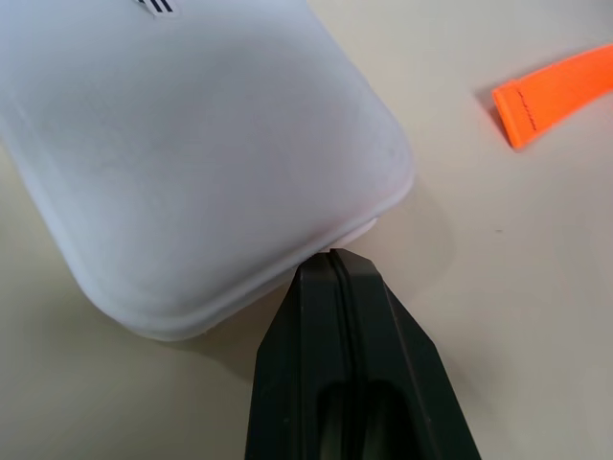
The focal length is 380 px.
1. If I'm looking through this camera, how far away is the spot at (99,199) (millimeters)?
Its depth is about 74 mm.
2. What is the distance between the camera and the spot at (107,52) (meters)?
Estimated at 0.088 m.
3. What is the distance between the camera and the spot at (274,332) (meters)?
That's 0.068 m.
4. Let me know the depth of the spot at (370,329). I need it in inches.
I'd estimate 2.4 in.
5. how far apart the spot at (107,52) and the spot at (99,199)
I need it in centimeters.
Around 3.8 cm.
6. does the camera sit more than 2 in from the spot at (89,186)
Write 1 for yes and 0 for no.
1
